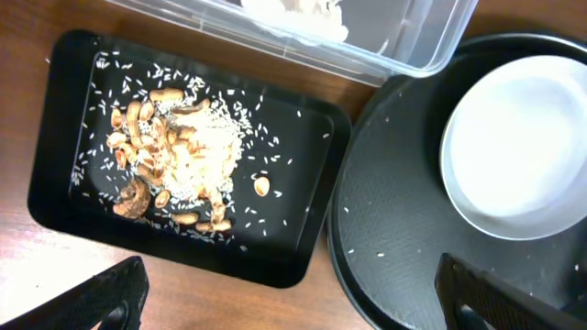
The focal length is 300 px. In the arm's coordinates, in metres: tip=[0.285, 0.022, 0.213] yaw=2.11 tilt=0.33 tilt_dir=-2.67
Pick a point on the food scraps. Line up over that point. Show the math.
Food scraps: at (183, 157)
Where the gripper would land: (288, 170)
Offset right in the picture ≈ -0.107 m
Offset up in the picture ≈ 0.014 m
Picture right, in the arm's axes = (cos(yaw), sin(yaw)) = (cos(2.11), sin(2.11)) = (-0.513, 0.858)
Picture up, in the arm's axes = (-sin(yaw), cos(yaw)) = (-0.858, -0.513)
Move = offset right * picture right + offset up * picture up = -0.107 * (-0.513, 0.858) + 0.014 * (-0.858, -0.513) = (0.043, -0.099) m
New position = tip + move = (0.285, 0.022) + (0.043, -0.099) = (0.328, -0.077) m
Distance to move = sqrt(0.043^2 + (-0.099)^2) = 0.108 m
Lined up to begin with (within 0.02 m)? 0.108 >= 0.02, so no
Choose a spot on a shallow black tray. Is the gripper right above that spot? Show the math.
Shallow black tray: at (55, 137)
Where the gripper would land: (288, 170)
Offset right in the picture ≈ -0.220 m
Offset up in the picture ≈ 0.034 m
Picture right, in the arm's axes = (cos(yaw), sin(yaw)) = (cos(2.11), sin(2.11)) = (-0.513, 0.858)
Picture up, in the arm's axes = (-sin(yaw), cos(yaw)) = (-0.858, -0.513)
Move = offset right * picture right + offset up * picture up = -0.220 * (-0.513, 0.858) + 0.034 * (-0.858, -0.513) = (0.084, -0.206) m
New position = tip + move = (0.285, 0.022) + (0.084, -0.206) = (0.369, -0.184) m
Distance to move = sqrt(0.084^2 + (-0.206)^2) = 0.222 m
Lined up (within 0.02 m)? 0.222 >= 0.02, so no
